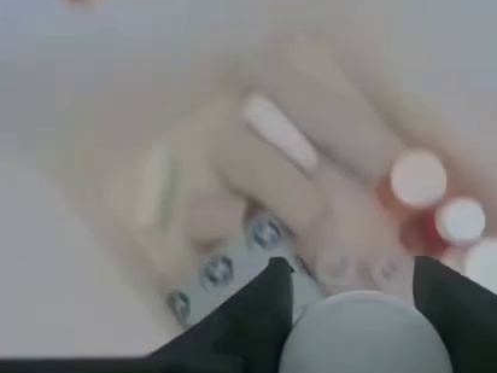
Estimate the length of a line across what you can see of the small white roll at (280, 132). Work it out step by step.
Real span ~ 8.9 cm
Endpoints: (246, 98), (315, 167)
Span in the image = sqrt((315 - 246)**2 + (167 - 98)**2) = 98 px
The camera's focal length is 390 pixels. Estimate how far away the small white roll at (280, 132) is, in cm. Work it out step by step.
Depth = focal length * real span / span in the image = 390 * 8.9 / 98 = 35.4 cm
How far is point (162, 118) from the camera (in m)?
0.38
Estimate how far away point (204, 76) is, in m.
0.39
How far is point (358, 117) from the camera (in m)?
0.36
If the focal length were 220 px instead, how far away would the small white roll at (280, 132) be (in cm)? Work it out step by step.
Depth = focal length * real span / span in the image = 220 * 8.9 / 98 = 20.0 cm
